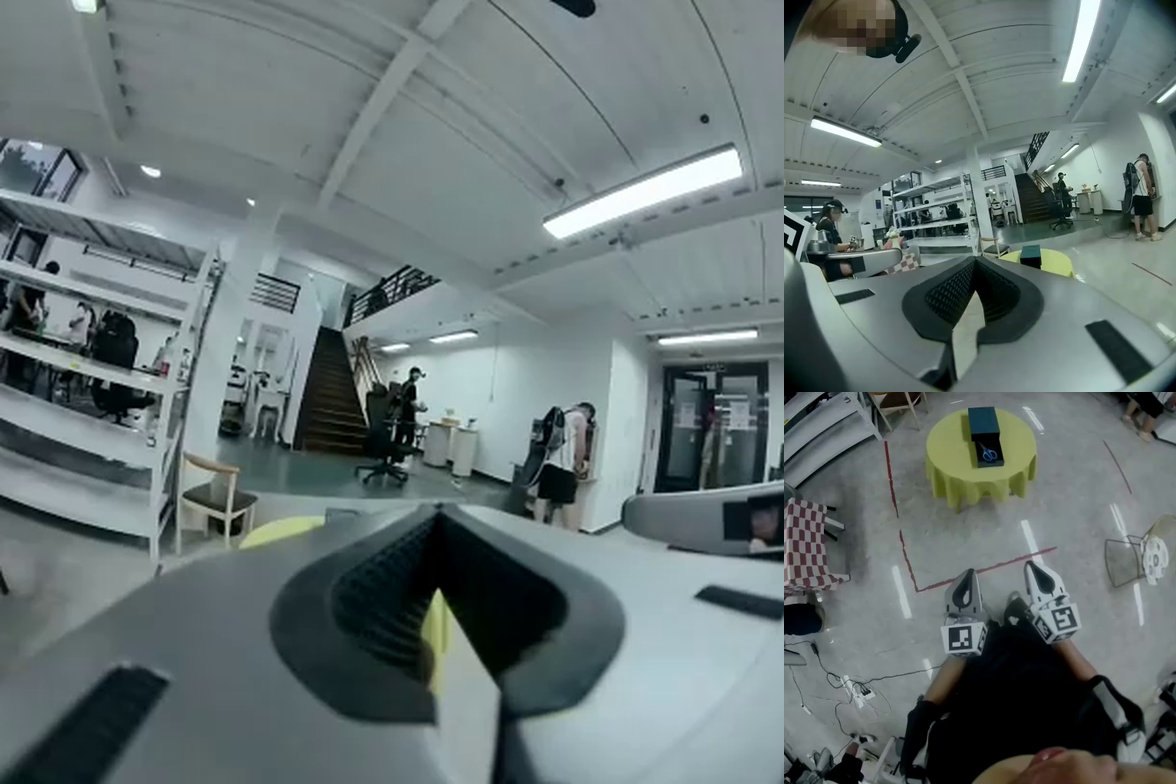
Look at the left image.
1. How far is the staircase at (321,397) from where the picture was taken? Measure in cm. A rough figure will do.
427 centimeters
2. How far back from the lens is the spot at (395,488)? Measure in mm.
2992 millimeters
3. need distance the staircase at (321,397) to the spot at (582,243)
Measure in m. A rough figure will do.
3.77 meters
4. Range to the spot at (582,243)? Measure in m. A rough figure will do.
1.89 meters
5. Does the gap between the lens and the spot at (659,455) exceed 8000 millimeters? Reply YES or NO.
NO
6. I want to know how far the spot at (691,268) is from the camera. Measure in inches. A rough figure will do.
64 inches
